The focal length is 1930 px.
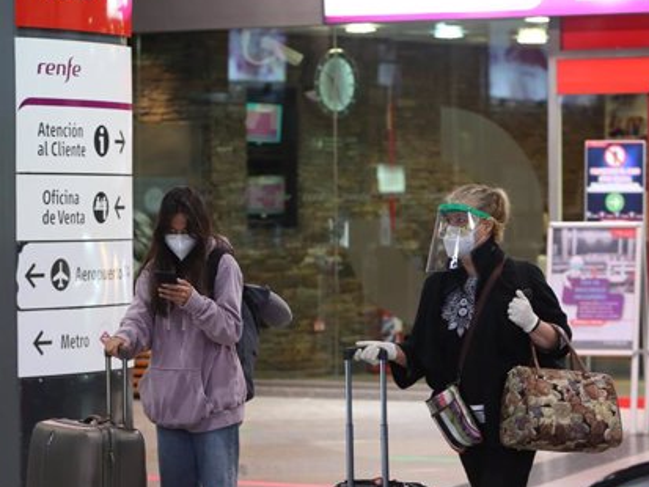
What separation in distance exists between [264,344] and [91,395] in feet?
26.6

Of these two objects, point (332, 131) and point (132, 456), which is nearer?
point (132, 456)

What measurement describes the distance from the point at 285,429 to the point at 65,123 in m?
5.71

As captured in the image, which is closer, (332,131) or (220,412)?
(220,412)

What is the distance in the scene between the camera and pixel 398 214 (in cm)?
1681

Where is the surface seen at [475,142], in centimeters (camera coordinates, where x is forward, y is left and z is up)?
(1658, -129, 86)

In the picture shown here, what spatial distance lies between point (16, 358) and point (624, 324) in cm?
623

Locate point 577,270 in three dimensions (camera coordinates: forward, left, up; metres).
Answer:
(14.28, -1.86, -0.20)

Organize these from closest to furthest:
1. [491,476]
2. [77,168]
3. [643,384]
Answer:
[491,476] → [77,168] → [643,384]

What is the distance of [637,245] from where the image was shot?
14.2m

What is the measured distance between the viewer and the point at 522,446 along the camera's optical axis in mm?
6417

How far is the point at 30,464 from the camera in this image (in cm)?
722

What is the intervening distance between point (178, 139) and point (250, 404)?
2.66m

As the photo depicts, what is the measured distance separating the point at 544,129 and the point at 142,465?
9524 mm

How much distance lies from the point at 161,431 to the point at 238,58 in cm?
994

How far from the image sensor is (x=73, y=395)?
9.17m

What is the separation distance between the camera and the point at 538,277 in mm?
6746

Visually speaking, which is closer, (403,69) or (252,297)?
(252,297)

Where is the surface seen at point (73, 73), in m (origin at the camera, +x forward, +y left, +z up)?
(9.09, 1.18, 0.80)

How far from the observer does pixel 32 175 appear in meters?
8.94

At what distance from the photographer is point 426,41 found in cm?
1654

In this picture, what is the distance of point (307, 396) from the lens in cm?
1692

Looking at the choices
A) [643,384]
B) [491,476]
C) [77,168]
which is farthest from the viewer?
[643,384]
